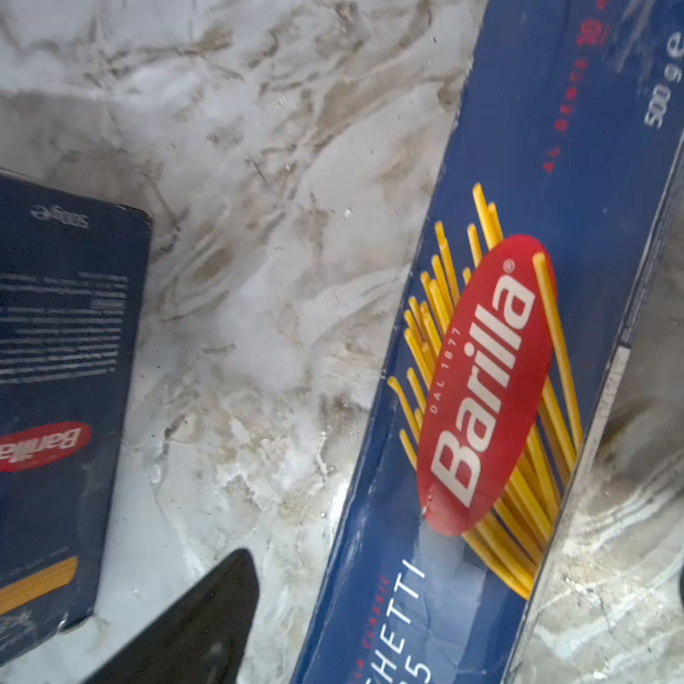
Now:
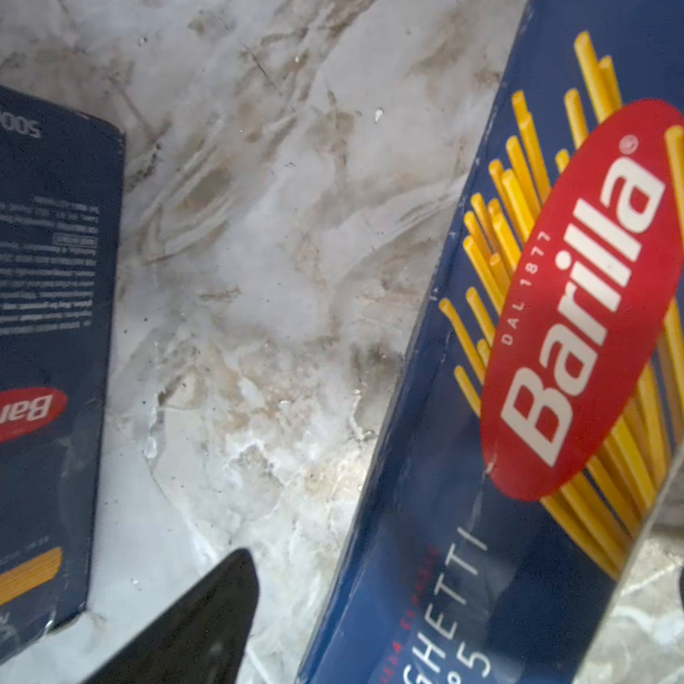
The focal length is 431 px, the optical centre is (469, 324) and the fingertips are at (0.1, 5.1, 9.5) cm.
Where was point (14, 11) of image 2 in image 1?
[75, 119]
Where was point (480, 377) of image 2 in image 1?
[416, 438]
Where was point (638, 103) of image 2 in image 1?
[513, 237]
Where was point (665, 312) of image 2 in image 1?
[542, 388]
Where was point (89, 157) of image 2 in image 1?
[124, 239]
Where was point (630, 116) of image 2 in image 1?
[509, 246]
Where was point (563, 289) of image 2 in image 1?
[470, 371]
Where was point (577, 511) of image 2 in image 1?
[490, 544]
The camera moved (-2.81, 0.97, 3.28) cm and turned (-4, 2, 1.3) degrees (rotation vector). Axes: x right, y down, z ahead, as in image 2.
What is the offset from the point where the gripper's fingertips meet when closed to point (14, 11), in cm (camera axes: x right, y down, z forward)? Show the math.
In image 1: (75, 119)
Lens distortion: small
With the camera's turn undone = (75, 119) rotated by (4, -2, -1.3) degrees = (26, 83)
Parallax in y = 83 − 11 = 72 px
Pixels from centre = 83 − 324 = -241 px
Depth = (focal length × move down − pixels from centre × move ahead) ÷ parallax = (431 × 0.97 − (-241) × 3.28) ÷ 72 = (418.07 − (-790.48)) ÷ 72 = 1208.55 ÷ 72 = 16.8 cm
Right of the camera ≈ -17.8 cm
Down from the camera ≈ -11.4 cm
Offset = (right, down, depth) − fingertips = (-17.8, -11.4, 16.8) − (0.1, 5.1, 9.5) = (-17.9, -16.5, 7.3) cm
Between the fingers? no
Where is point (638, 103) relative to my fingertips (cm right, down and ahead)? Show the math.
In image 1: (513, 237)
Lens distortion: small
With the camera's turn undone = (513, 237) rotated by (4, -2, -1.3) degrees = (496, 205)
Parallax in x = 496 − 638 = -142 px
Pixels from centre = 496 − 469 = 27 px
Depth = (focal length × move right − pixels from centre × move ahead) ÷ parallax = (431 × (-2.81) − 27 × 3.28) ÷ (-142) = (-1211.11 − 88.56) ÷ (-142) = -1299.67 ÷ (-142) = 9.2 cm
Right of the camera ≈ 3.6 cm
Down from the camera ≈ -4.4 cm
Offset = (right, down, depth) − fingertips = (3.6, -4.4, 9.2) − (0.1, 5.1, 9.5) = (3.5, -9.5, -0.3) cm
Between the fingers? no
